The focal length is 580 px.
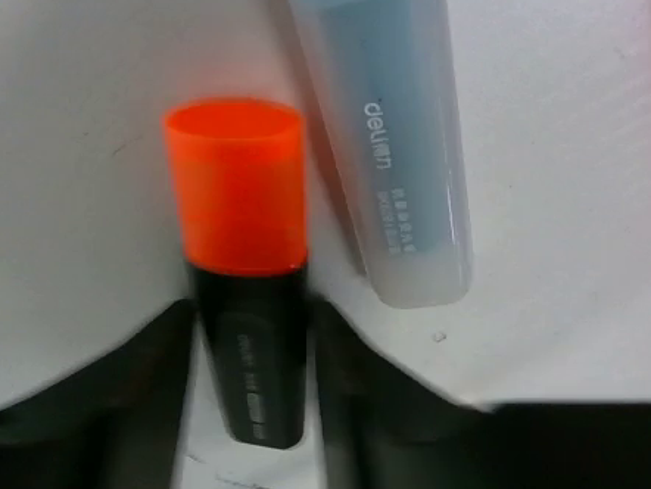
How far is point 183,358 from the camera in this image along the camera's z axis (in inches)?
5.11

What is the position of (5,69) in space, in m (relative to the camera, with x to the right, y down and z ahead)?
(-0.059, -0.032, 0.102)

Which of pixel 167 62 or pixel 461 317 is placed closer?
pixel 167 62

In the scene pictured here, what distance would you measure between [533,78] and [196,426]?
0.445ft

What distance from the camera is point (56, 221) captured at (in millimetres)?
124

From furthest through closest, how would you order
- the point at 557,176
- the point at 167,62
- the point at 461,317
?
the point at 461,317 → the point at 557,176 → the point at 167,62

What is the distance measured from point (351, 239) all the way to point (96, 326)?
7.1 centimetres

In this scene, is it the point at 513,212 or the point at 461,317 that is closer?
the point at 513,212

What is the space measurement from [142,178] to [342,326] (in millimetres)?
52

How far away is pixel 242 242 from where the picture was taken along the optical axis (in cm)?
11.0

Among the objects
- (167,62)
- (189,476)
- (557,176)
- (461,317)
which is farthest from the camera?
(189,476)

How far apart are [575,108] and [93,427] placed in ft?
0.330

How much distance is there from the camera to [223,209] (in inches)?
4.18

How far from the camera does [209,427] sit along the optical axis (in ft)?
0.583

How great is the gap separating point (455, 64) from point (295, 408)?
0.290 ft

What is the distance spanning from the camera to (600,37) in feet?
0.344

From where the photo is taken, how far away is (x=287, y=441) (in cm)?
14.9

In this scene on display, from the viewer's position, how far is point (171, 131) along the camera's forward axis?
0.338 feet

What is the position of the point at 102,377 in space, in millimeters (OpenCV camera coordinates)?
(-36, 21, 89)

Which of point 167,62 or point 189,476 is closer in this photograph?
point 167,62

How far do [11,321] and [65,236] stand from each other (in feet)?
0.119

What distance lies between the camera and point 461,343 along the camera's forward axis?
0.512ft

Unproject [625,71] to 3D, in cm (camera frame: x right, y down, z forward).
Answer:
(5.4, -3.2, 10.9)
